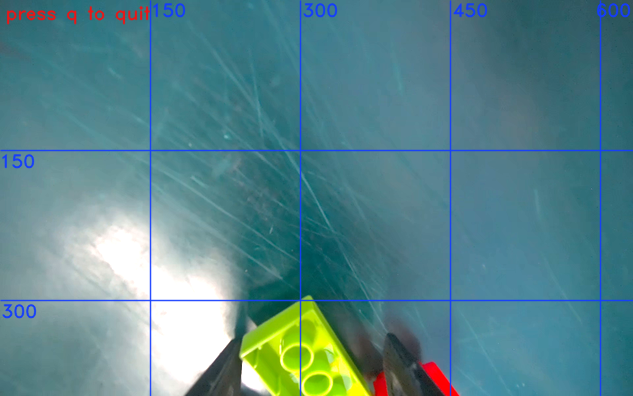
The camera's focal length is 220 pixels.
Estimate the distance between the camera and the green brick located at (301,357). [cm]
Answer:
8.8
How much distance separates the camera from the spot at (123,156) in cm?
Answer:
7.5
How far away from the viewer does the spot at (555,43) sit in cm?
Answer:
8.5
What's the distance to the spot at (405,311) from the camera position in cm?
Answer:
10.5
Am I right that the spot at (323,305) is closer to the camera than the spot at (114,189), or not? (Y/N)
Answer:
N
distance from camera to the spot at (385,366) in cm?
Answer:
9.1
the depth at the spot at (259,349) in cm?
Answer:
8.9
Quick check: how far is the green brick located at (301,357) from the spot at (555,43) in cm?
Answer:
14.9
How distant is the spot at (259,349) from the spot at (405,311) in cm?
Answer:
6.8
